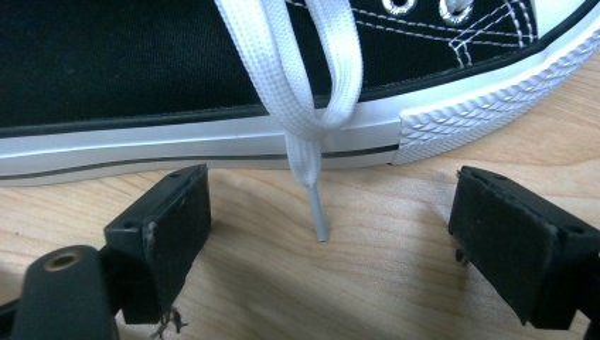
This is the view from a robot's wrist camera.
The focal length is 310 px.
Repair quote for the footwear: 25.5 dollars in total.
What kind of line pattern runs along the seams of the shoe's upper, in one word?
Stitching
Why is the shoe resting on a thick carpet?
It isn't on carpet; it's on a smooth surface with a light wood grain.
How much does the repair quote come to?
25.5 dollars
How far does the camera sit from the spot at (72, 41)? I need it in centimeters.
Close to 7.5 centimetres.
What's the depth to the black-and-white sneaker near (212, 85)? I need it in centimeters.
8.3 centimetres from the camera.
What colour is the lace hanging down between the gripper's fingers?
The lace is white.
